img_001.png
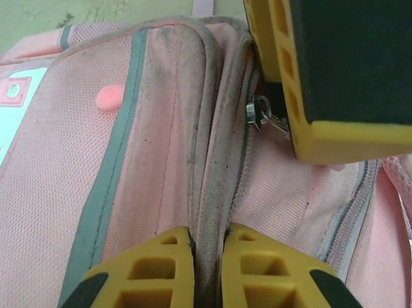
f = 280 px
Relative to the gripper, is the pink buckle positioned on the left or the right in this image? Left
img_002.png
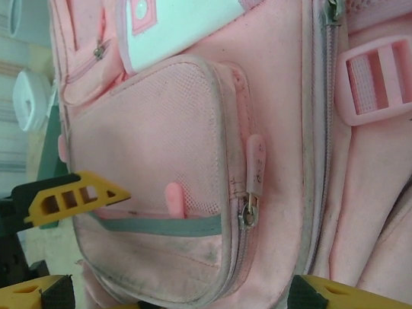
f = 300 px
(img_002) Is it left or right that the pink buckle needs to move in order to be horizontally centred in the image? Left
